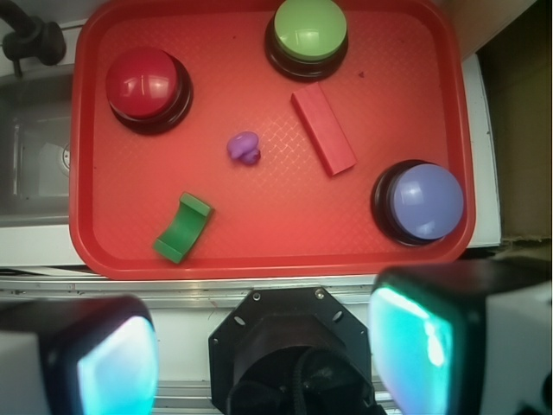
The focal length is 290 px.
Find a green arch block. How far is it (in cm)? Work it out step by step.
Pixel: (183, 226)
Opposite edges: (167, 258), (199, 200)
Span in pixels = √((199 - 167)² + (258 - 200)²) = 66 px
Physical span ≈ 6.3 cm
Distance from the camera = focal length · physical span / span in pixels = 290 · 6.3 / 66 = 27.7 cm
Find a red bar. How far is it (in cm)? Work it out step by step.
Pixel: (321, 129)
Opposite edges: (303, 88), (344, 170)
Span in pixels = √((344 - 303)² + (170 - 88)²) = 92 px
Physical span ≈ 9.1 cm
Distance from the camera = focal length · physical span / span in pixels = 290 · 9.1 / 92 = 28.7 cm
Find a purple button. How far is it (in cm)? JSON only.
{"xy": [423, 203], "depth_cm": 26.0}
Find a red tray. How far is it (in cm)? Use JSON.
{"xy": [260, 251], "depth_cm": 29.0}
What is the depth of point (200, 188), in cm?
29.1
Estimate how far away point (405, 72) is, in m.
0.30
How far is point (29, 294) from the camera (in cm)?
28.7
